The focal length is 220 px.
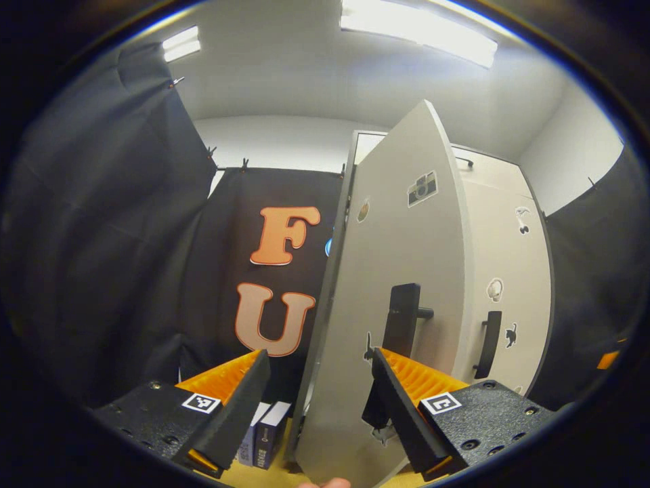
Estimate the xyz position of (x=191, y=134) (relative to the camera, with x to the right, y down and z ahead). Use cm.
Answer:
(-52.2, -48.9, 62.5)

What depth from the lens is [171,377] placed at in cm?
48.5

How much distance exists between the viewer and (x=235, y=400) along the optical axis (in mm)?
69

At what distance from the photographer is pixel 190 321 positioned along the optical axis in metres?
0.641

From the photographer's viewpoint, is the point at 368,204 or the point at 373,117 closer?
the point at 368,204

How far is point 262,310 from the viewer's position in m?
0.741

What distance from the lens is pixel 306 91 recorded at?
1183mm

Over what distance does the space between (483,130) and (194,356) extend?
221.1 cm

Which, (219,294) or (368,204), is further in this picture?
(219,294)

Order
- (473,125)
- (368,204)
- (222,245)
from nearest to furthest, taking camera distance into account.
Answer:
1. (368,204)
2. (222,245)
3. (473,125)

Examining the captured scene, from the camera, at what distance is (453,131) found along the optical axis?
117.2 centimetres

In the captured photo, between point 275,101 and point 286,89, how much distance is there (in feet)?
0.515

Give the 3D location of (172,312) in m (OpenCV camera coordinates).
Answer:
(-0.549, 0.276, 0.605)

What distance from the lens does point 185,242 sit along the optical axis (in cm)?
69.7

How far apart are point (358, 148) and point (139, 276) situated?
0.749 metres

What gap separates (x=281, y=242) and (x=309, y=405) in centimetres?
65.5

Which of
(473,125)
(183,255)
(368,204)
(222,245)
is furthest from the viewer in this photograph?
(473,125)

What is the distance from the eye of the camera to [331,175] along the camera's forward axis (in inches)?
36.85

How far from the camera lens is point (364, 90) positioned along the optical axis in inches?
43.61

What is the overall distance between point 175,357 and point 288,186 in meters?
0.935

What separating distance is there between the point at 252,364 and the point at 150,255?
0.669m

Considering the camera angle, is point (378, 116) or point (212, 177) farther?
point (378, 116)

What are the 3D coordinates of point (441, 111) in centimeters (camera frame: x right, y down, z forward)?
(80.0, -104.1, 106.4)
